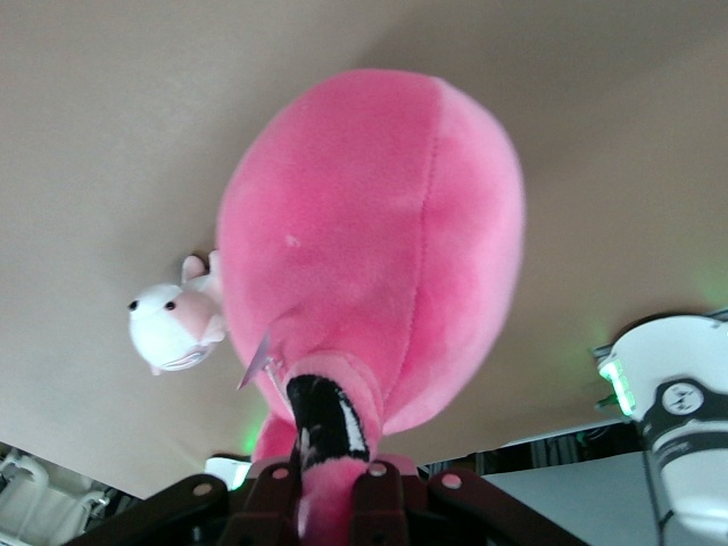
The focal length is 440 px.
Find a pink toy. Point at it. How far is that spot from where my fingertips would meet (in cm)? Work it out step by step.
Where the fingertips would meet: pixel (337, 435), depth ~ 16.4 cm
Pink toy: pixel (370, 228), depth ~ 16.4 cm
Forward = object depth - fingertip depth = 16.4 - 16.4 = 0.0 cm
Right of the fingertips ~ 1.2 cm
Down from the fingertips ~ -7.7 cm
Total distance = sqrt(forward**2 + right**2 + down**2) = sqrt(0.0**2 + 1.2**2 + (-7.7)**2) = 7.8 cm
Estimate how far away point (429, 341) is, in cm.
16.8
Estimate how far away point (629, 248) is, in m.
0.512
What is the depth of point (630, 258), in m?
0.522
